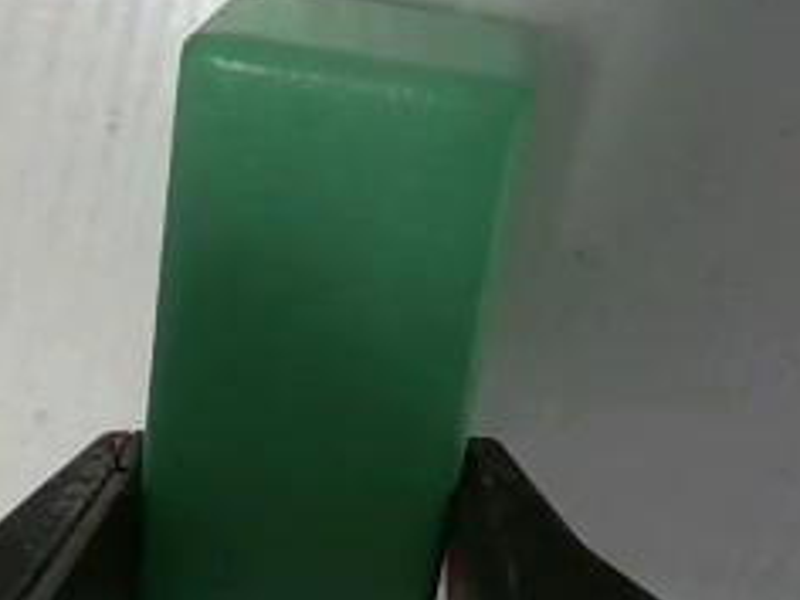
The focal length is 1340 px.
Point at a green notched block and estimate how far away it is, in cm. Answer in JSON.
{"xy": [347, 154], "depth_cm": 11.6}
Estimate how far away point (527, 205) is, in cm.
15.1
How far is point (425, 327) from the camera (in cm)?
12.2
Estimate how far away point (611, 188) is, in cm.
14.8
